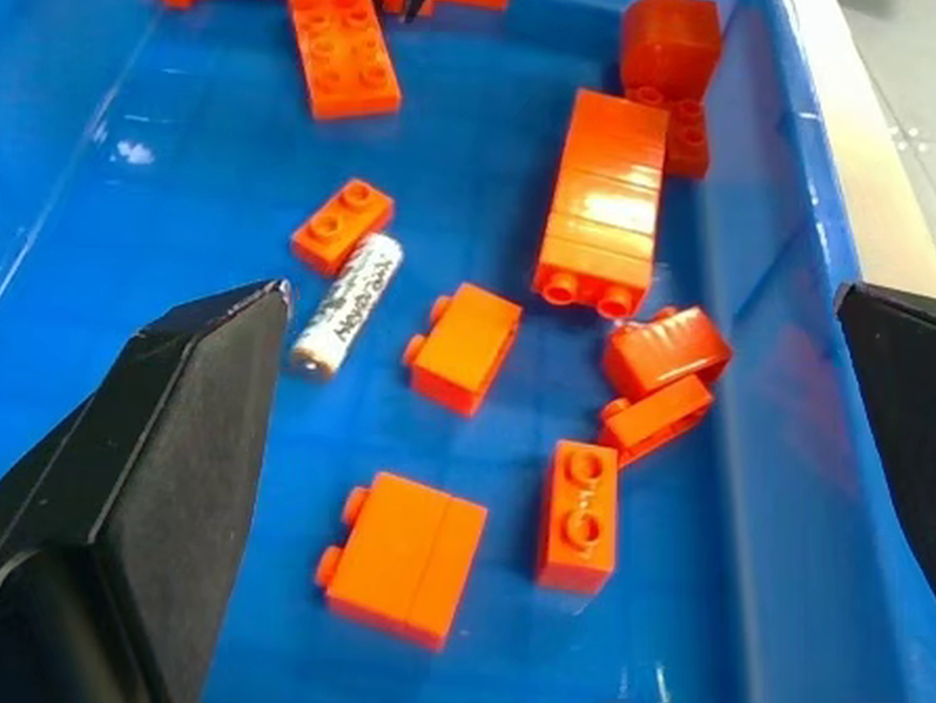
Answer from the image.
[request] To get the battery over to the orange block @ (578, 529), would it have to go right or left in the image? Format: JSON
[reply] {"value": "right"}
[request] I need the image direction: is the orange block @ (578, 529) up or down from the battery in this shot? Format: JSON
[reply] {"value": "down"}
[request] Is the 31 mm finger gap wide enough to fit the orange block @ (578, 529)? Format: JSON
[reply] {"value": true}
